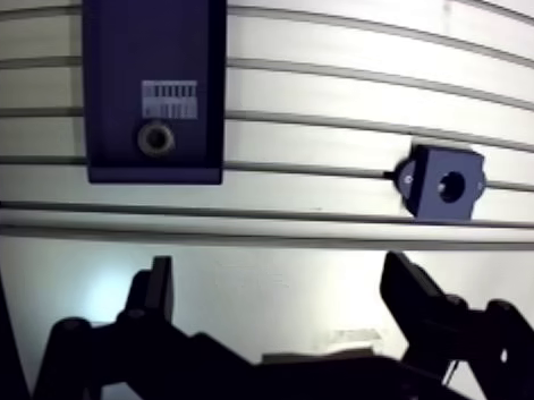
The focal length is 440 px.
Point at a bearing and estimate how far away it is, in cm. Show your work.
Position in the image: (153, 139)
Opposite edges: (156, 120), (156, 158)
Span in the image = 158 − 120 = 38 px
Real span ≈ 3.5 cm
Depth = focal length × real span ÷ span in the image = 440 × 3.5 ÷ 38 = 40.5 cm
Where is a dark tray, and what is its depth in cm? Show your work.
Position in the image: (111, 66)
Opposite edges: (84, 91), (223, 91)
Span in the image = 223 − 84 = 139 px
Real span ≈ 12.5 cm
Depth = focal length × real span ÷ span in the image = 440 × 12.5 ÷ 139 = 39.6 cm
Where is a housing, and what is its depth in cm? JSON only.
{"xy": [442, 184], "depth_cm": 42.4}
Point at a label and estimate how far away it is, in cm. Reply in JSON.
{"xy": [171, 99], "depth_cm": 39.0}
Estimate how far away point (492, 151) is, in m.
0.411
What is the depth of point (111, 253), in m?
0.443
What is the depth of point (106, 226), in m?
0.446
